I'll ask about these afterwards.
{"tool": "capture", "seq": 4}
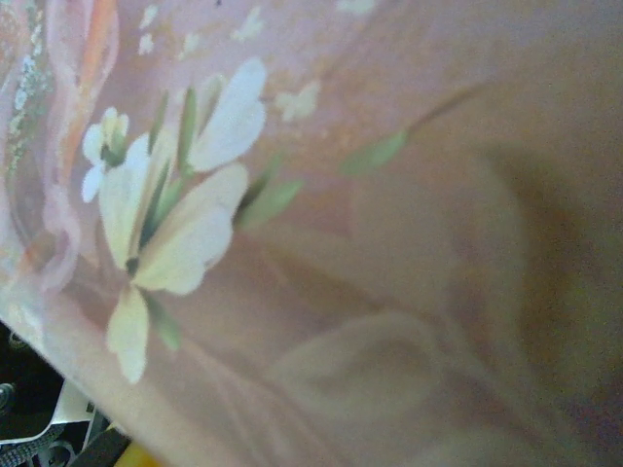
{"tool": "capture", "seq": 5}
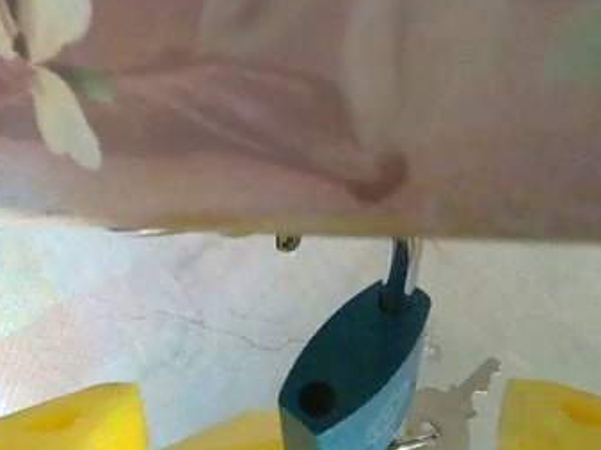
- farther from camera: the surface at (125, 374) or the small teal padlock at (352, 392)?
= surface at (125, 374)
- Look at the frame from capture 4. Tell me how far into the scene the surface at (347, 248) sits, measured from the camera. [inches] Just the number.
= 3.0
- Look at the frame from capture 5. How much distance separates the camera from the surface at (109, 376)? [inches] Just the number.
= 11.6
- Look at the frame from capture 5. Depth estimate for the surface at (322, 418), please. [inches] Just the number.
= 3.5
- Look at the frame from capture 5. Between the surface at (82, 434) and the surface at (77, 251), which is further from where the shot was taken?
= surface at (77, 251)
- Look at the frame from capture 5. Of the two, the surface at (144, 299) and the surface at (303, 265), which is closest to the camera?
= surface at (303, 265)
